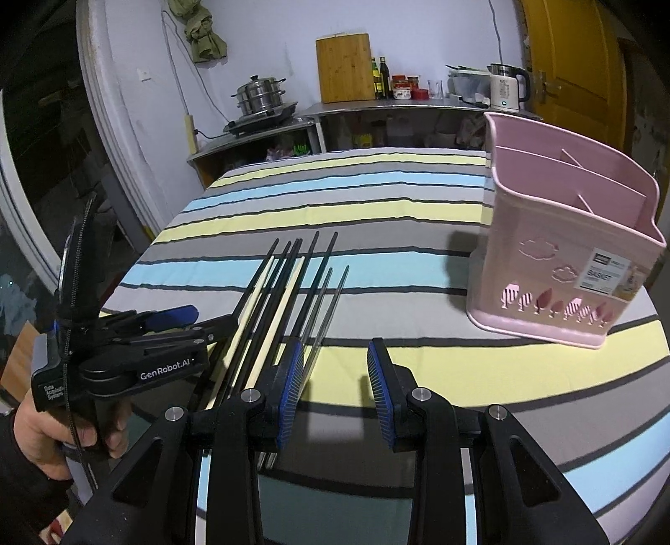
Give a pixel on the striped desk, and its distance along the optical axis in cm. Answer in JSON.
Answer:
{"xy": [377, 201], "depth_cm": 32.2}

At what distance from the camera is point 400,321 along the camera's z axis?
0.191m

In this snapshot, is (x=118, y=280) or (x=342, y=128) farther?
(x=118, y=280)

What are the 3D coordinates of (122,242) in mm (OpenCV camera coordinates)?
(-2350, -426, 2148)

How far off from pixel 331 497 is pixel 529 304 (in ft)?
0.587

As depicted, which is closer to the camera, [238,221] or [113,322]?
[113,322]

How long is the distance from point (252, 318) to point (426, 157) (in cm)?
41.9

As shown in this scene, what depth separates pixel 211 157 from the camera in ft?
4.150

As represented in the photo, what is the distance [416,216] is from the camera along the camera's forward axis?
0.931 ft

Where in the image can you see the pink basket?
(561, 268)

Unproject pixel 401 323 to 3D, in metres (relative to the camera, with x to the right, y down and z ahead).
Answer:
(0.052, 0.033, 0.190)

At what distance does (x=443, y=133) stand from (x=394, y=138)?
1.017 ft

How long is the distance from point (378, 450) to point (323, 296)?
13.6 centimetres

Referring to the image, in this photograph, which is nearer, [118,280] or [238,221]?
[238,221]

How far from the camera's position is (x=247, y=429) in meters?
0.063

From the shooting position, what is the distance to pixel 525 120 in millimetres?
128

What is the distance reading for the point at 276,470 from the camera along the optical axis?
0.417 ft

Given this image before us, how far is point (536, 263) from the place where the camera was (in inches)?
4.72

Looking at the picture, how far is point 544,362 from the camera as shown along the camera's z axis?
134mm
